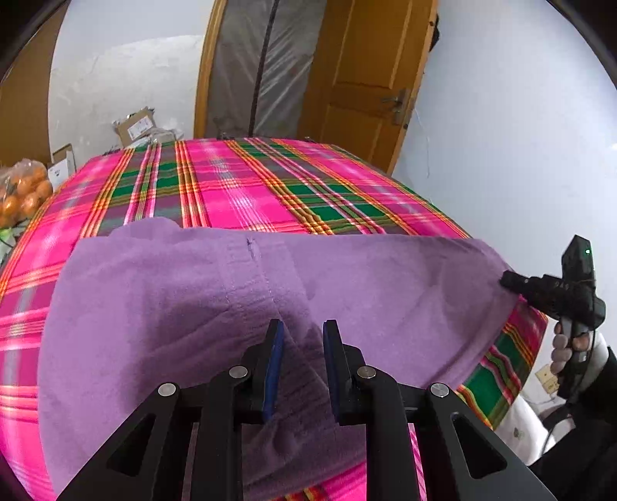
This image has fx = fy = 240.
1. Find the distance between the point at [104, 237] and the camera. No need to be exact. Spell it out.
fifteen centimetres
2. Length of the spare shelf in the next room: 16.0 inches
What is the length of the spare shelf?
16.0 inches
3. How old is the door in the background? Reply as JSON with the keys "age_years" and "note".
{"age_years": null, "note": "The door's age can't be told from the photo."}
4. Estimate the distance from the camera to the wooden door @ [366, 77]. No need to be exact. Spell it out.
ninety-three centimetres
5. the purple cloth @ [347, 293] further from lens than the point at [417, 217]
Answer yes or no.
no
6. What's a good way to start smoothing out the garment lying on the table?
Pinch an edge and pull gently outward.
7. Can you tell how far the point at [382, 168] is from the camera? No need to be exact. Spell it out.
one hundred one centimetres
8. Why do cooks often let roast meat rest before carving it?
Resting helps the meat keep more of its juices when it is cut.
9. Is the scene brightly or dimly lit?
Brightly lit.
